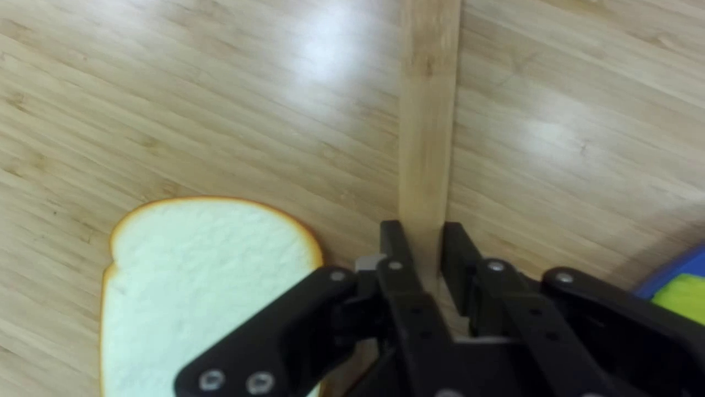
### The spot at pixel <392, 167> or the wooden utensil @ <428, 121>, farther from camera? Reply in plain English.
Farther: the spot at pixel <392, 167>

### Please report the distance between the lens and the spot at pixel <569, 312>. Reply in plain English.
The spot at pixel <569, 312> sits about 11.7 centimetres away.

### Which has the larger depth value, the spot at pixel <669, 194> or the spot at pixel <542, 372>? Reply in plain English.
The spot at pixel <669, 194> is more distant.

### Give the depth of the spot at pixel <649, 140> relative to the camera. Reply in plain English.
Maybe 17.1 centimetres.

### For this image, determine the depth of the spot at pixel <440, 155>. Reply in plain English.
I'd estimate 16.0 centimetres.

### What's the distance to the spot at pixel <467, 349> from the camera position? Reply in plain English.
Looks like 9.3 centimetres.

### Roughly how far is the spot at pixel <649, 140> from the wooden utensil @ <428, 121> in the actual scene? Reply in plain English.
It's about 9.8 centimetres.

